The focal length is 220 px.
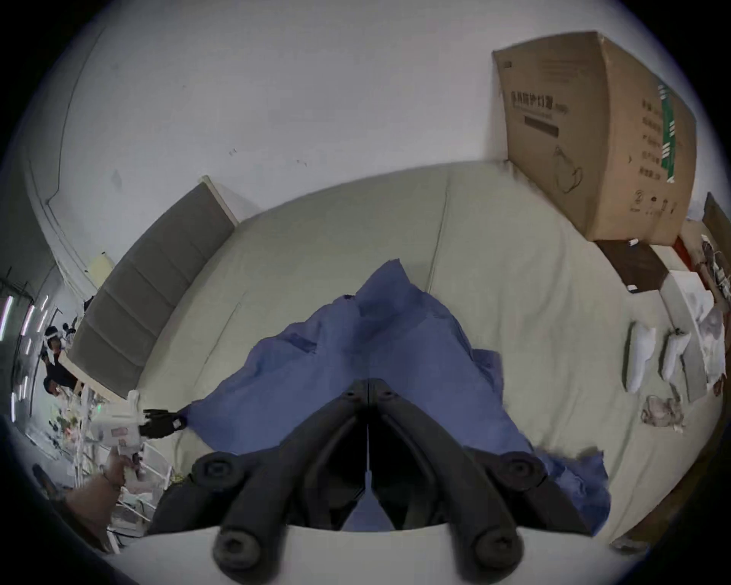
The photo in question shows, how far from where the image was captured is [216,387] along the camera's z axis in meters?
0.377

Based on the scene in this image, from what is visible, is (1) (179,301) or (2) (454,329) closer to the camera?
(2) (454,329)

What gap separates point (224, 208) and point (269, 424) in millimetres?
1272

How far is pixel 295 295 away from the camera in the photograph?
0.487 m

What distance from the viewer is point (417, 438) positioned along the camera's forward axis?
0.061 metres

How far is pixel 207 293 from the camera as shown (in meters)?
0.679

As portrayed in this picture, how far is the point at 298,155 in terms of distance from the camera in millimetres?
843

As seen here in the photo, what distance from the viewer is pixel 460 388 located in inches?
8.84

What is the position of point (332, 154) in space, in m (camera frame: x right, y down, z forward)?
(-0.147, -0.618, 0.835)

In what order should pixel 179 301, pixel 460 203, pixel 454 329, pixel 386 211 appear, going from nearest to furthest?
pixel 454 329
pixel 460 203
pixel 386 211
pixel 179 301

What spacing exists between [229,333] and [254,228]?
2.145ft

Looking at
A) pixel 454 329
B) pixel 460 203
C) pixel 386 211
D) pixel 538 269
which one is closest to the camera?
pixel 454 329

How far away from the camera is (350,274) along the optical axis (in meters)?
0.472

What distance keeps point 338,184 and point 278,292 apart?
2.207 ft

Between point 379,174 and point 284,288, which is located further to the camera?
point 379,174

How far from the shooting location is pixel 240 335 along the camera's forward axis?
0.459 meters

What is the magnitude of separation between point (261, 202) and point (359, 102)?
0.743 m

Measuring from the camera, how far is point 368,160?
2.758ft

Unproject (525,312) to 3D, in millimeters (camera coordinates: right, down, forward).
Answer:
(258, 31, 286)

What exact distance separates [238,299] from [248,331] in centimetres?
15.6

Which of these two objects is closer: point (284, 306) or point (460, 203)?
point (284, 306)

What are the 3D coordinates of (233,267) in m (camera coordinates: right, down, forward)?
(-0.508, -0.096, 0.729)

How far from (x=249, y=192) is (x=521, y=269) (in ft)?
4.151
